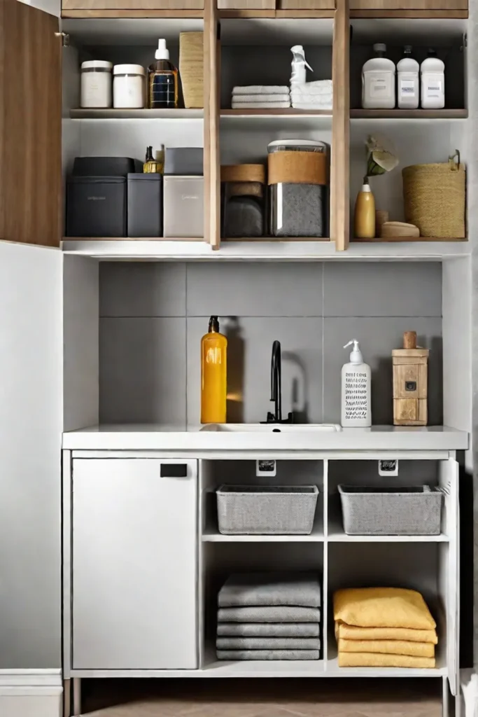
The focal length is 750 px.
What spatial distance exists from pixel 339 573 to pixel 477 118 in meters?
1.66

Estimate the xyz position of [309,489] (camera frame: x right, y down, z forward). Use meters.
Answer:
(0.25, 0.46, 2.63)

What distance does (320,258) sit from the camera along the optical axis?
2.53 metres

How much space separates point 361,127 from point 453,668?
1.81m

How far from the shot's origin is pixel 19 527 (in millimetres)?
2412

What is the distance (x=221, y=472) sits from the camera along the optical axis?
2809 millimetres

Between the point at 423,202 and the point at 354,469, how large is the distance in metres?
1.00

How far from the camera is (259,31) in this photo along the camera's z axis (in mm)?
2518

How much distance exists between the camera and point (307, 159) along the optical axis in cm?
247

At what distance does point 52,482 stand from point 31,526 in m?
0.15

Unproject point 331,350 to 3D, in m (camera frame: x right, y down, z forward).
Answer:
(0.35, -0.03, 2.83)

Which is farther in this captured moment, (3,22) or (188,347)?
(188,347)

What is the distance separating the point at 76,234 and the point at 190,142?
0.54m

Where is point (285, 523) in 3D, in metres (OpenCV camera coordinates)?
(0.15, 0.54, 2.44)

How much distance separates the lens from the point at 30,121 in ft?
7.57

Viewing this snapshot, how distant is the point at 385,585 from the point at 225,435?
915 millimetres

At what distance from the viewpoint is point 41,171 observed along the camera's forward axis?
2.34 meters

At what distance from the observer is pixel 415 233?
2.50 m

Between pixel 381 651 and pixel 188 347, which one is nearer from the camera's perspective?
pixel 381 651

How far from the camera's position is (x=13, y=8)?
7.45 ft

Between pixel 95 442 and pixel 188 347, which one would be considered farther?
pixel 188 347
